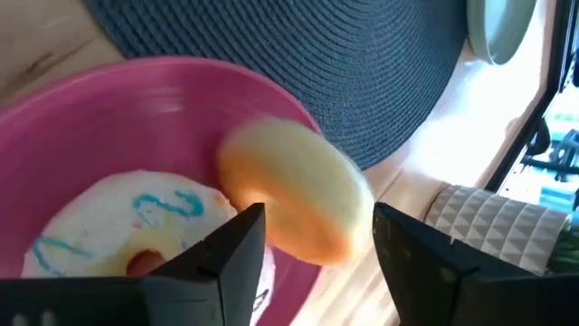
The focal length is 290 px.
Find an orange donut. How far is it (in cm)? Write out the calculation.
Location: (284, 170)
Endpoints: (238, 130), (358, 249)
Apparent size = √((358 - 238)² + (249 - 130)²) = 169 px
Real size ≈ 7.6 cm
Distance from the camera = focal length · real size / apparent size = 290 · 7.6 / 169 = 13.0 cm
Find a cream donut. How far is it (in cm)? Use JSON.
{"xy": [146, 211], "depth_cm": 10.3}
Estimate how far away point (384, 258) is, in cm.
9.3
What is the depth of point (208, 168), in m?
0.148
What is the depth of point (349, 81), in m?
0.211
